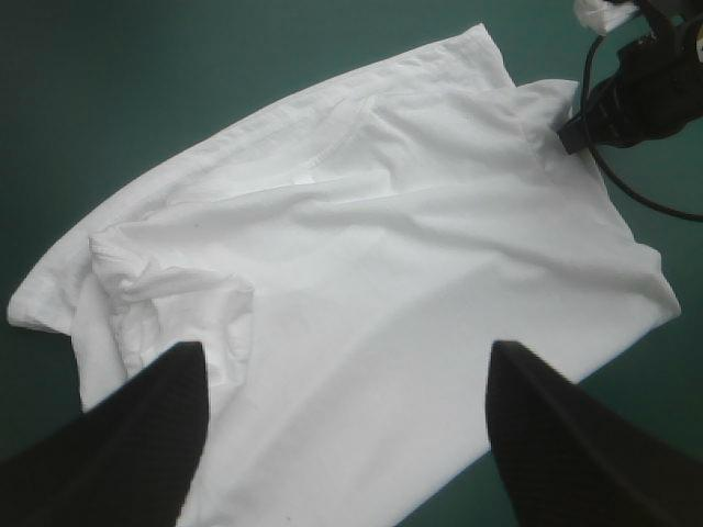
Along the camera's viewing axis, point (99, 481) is 7.1 centimeters out.
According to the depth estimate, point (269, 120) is 43.1 centimeters from the camera.
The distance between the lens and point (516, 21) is 51.3 centimeters.
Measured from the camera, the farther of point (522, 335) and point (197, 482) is point (522, 335).
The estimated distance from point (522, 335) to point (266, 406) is 19.8 centimeters.
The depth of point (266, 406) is 36.3 centimeters.
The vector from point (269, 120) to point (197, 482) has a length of 26.4 centimeters.
